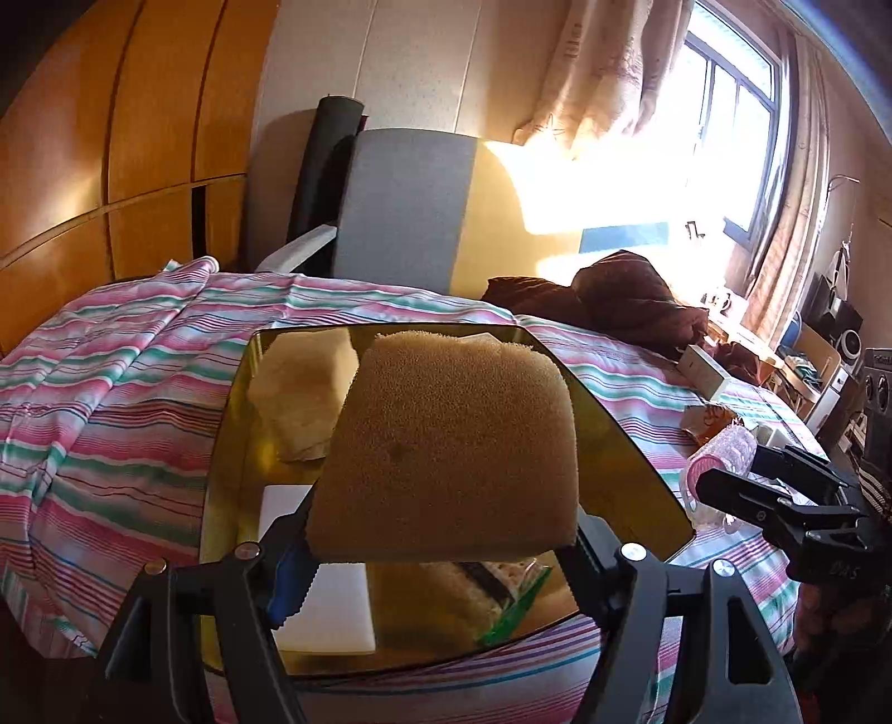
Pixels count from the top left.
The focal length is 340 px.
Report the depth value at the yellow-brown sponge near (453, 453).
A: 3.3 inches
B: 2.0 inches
A: 3.3 inches

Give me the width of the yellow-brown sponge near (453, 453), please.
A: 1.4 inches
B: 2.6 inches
B: 2.6 inches

